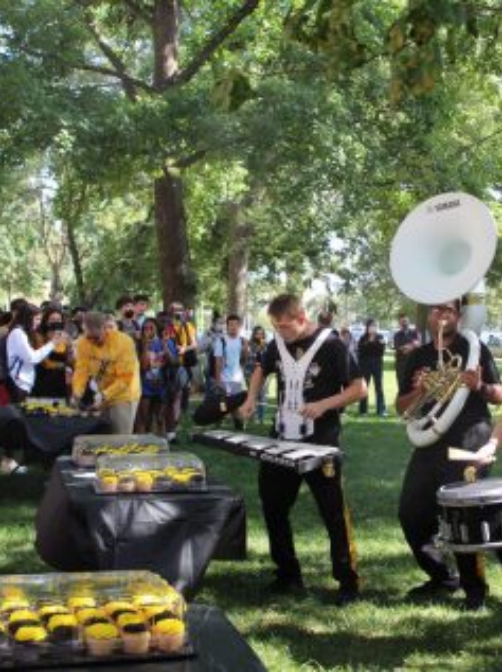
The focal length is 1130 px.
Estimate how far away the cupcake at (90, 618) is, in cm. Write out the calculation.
Opposite edges: (77, 618), (105, 612)
Actual size ≈ 7.4 cm
Size in pixels = √((105 - 77)² + (618 - 612)²) = 29 px
Depth = focal length · actual size / size in pixels = 1130 · 7.4 / 29 = 288.3 cm
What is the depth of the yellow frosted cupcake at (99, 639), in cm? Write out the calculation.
Opposite edges: (83, 634), (118, 634)
Actual size ≈ 8.8 cm
Size in pixels = 118 - 83 = 35 px
Depth = focal length · actual size / size in pixels = 1130 · 8.8 / 35 = 284.1 cm
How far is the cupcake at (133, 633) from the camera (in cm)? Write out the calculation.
Opposite edges: (133, 611), (133, 655)
Actual size ≈ 11.0 cm
Size in pixels = 655 - 611 = 44 px
Depth = focal length · actual size / size in pixels = 1130 · 11.0 / 44 = 282.5 cm
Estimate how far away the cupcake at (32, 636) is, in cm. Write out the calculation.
Opposite edges: (13, 633), (48, 635)
Actual size ≈ 8.5 cm
Size in pixels = √((48 - 13)² + (635 - 633)²) = 35 px
Depth = focal length · actual size / size in pixels = 1130 · 8.5 / 35 = 274.4 cm
